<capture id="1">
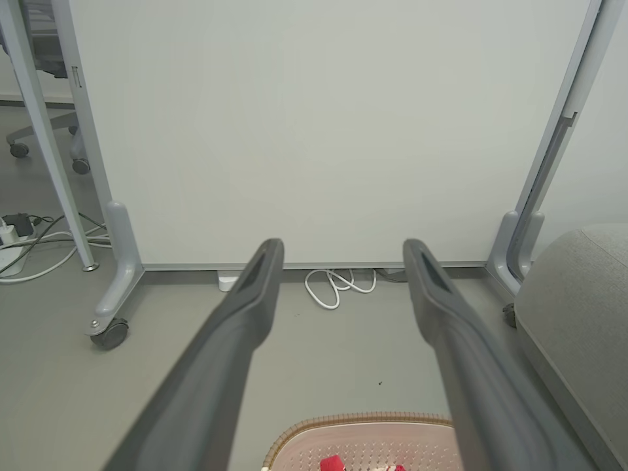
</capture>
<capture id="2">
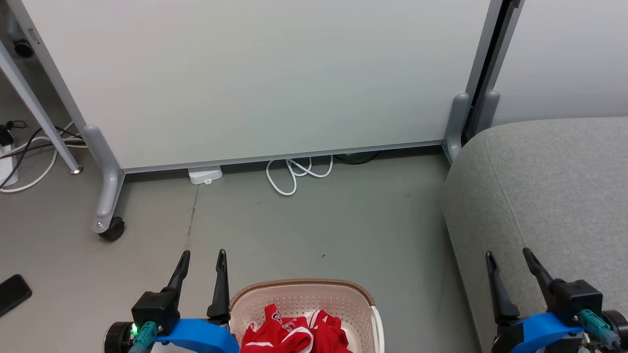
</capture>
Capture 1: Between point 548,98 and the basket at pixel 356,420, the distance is 0.751 m.
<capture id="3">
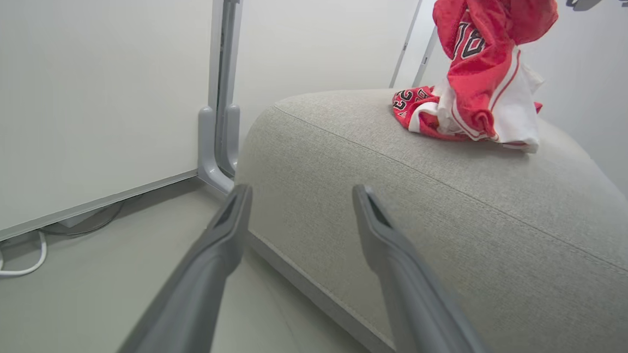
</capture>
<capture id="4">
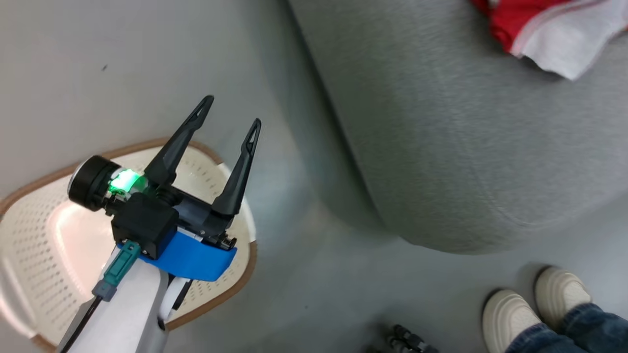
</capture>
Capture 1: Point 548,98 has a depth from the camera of 0.632 m.
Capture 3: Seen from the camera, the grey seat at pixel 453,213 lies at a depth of 0.271 m.
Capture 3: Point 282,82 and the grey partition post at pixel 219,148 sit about 0.274 m from each other.
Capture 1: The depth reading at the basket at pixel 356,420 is 0.422 m.
